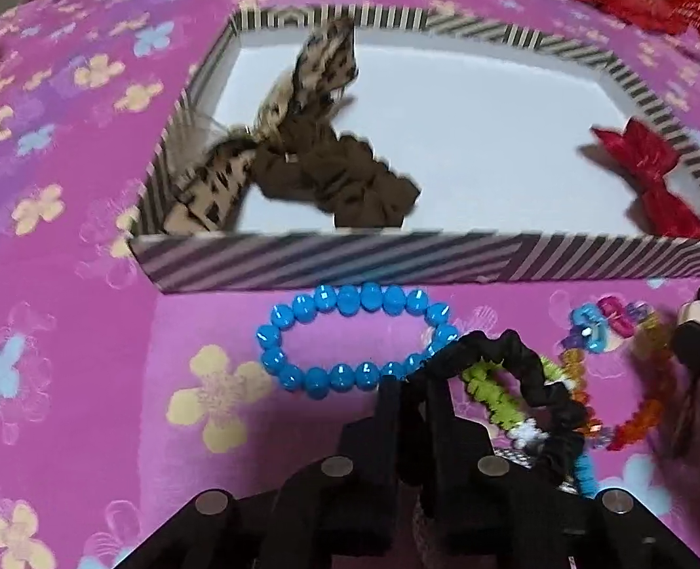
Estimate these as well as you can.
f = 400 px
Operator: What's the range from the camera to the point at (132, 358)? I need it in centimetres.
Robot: It's about 14.7 cm away.
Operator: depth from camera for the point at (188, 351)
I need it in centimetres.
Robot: It's about 15.0 cm away.
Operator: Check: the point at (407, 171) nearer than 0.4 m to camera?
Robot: Yes
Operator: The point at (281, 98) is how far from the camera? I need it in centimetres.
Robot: Close to 19.3 cm.
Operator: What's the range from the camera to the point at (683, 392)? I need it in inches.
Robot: Somewhere near 5.6 in.
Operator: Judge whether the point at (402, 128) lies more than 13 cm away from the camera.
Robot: Yes
